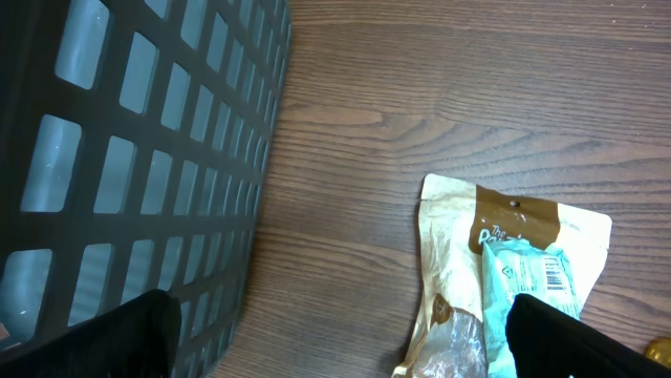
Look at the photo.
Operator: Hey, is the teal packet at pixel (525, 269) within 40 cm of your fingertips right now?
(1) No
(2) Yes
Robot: (2)
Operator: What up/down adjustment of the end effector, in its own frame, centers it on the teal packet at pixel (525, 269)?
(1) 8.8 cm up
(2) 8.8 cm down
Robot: (2)
